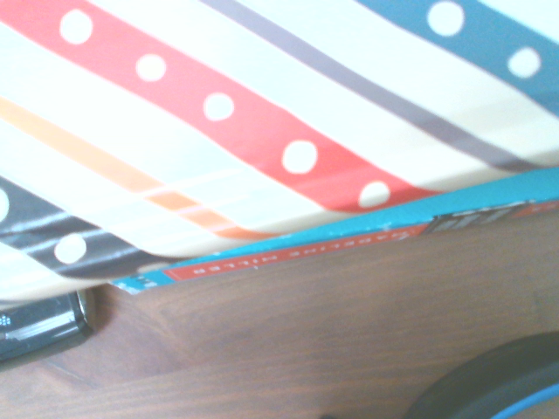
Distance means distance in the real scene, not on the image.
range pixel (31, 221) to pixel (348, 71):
5 cm.
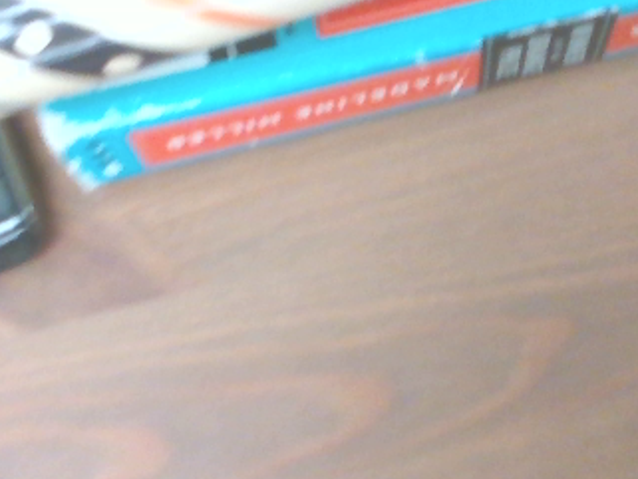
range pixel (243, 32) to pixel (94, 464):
12 cm.
